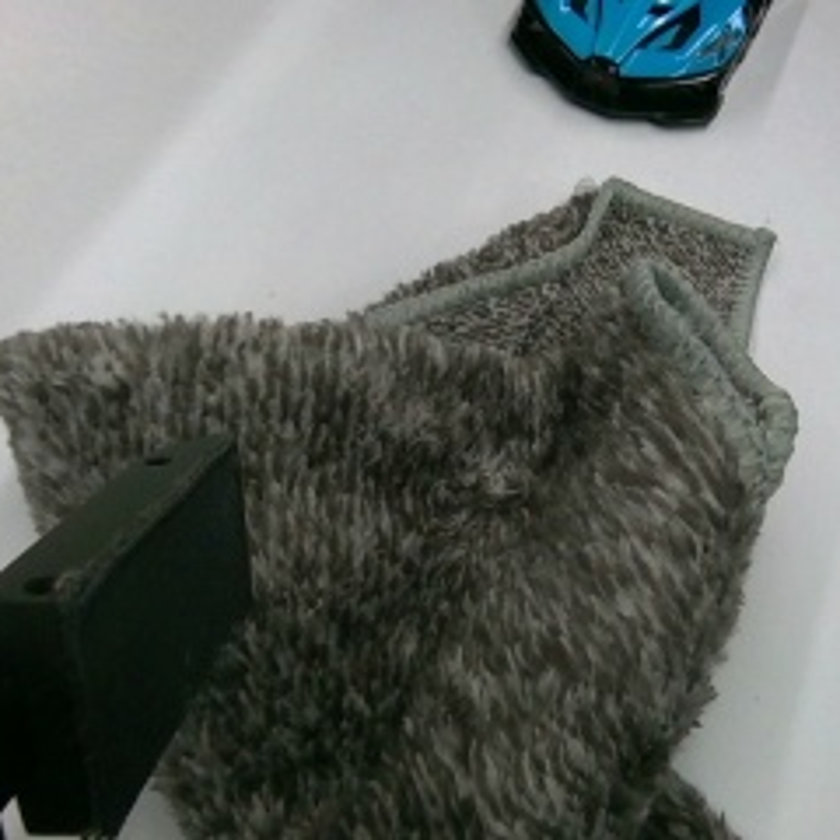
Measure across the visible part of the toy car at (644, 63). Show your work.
Physical size ≈ 6.0 cm
Edge pixels: (530, 63), (736, 63)
Size in pixels = 736 - 530 = 206 px
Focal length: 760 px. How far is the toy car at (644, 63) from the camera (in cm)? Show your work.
Depth = focal length * physical size / size in pixels = 760 * 6.0 / 206 = 22.1 cm
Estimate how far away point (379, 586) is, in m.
0.12
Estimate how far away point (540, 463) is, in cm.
14.8
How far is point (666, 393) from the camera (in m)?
0.11
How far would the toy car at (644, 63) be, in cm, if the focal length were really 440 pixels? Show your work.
Depth = focal length * physical size / size in pixels = 440 * 6.0 / 206 = 12.8 cm
